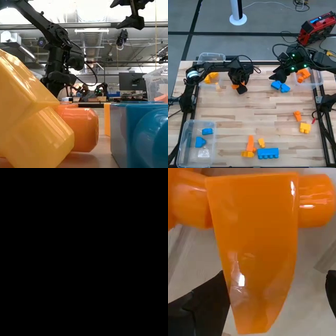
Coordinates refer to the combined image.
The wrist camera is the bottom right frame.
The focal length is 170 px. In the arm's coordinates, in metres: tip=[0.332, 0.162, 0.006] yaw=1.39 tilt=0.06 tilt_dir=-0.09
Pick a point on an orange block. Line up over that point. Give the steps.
Orange block: pixel (252, 246)
Going straight down, the gripper lands at: (279, 277)
Gap right in the picture ~ -0.014 m
Gap up in the picture ~ 0.033 m
Picture right, in the arm's axes = (cos(yaw), sin(yaw)) = (cos(1.39), sin(1.39)) = (0.180, 0.984)
Picture up, in the arm's axes = (-sin(yaw), cos(yaw)) = (-0.984, 0.180)
Move = gap right * picture right + gap up * picture up = -0.014 * (0.180, 0.984) + 0.033 * (-0.984, 0.180) = (-0.035, -0.008) m
Target = tip + move = (0.332, 0.162) + (-0.035, -0.008) = (0.297, 0.154) m
Distance to move = sqrt((-0.035)**2 + (-0.008)**2) = 0.036 m
Lined up to begin with (within 0.02 m)? 0.036 >= 0.02, so no
